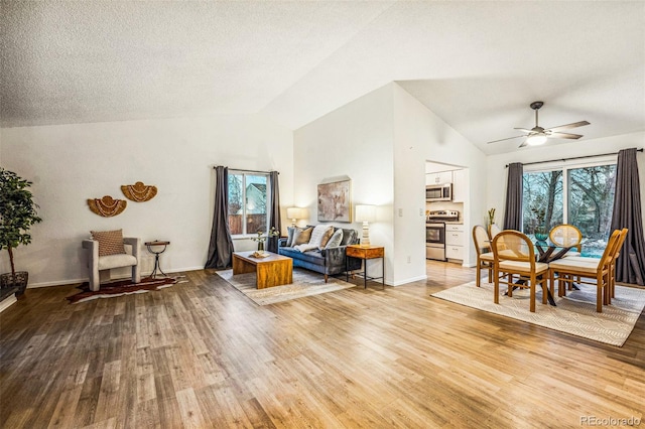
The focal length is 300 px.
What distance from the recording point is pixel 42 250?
4934mm

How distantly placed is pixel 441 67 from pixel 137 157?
5.51m

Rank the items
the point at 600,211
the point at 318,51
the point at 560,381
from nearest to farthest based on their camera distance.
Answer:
the point at 560,381 → the point at 318,51 → the point at 600,211

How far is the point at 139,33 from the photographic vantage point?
9.14 feet

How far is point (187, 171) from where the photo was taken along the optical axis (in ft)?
20.2

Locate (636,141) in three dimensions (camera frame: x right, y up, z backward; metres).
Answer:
(5.29, 1.23, -4.98)

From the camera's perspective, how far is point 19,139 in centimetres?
484

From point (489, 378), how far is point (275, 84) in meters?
4.81

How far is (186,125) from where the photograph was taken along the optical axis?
20.1 ft

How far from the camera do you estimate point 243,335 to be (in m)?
2.89

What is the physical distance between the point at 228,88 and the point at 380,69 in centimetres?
239

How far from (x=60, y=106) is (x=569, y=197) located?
29.1 feet

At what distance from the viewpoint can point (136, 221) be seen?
5.64 metres

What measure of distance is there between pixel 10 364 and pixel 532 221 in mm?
8185

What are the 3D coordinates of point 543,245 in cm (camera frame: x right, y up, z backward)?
(300, -42, -401)

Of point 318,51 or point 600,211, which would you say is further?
point 600,211

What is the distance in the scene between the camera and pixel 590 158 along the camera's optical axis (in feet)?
18.1

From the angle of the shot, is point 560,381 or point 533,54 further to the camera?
point 533,54

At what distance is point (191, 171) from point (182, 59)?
308 cm

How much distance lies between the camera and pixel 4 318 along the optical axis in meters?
3.42

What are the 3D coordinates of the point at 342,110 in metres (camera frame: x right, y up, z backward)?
(0.39, 2.07, -5.86)

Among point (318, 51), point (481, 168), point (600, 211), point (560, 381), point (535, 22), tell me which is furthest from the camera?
point (481, 168)

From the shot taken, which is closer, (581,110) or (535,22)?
(535,22)
